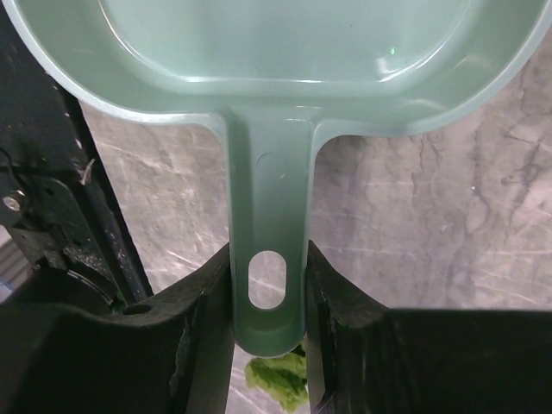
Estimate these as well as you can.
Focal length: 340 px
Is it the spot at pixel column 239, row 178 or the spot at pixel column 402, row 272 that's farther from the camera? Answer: The spot at pixel column 402, row 272
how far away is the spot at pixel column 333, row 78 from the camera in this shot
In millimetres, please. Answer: 115mm
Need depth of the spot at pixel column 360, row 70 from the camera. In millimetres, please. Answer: 112mm
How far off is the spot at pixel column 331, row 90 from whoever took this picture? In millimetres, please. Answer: 114mm
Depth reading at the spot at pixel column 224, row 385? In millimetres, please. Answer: 101mm
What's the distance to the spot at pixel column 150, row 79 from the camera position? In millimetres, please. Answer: 114mm
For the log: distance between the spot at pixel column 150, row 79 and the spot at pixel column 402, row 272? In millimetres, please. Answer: 150mm
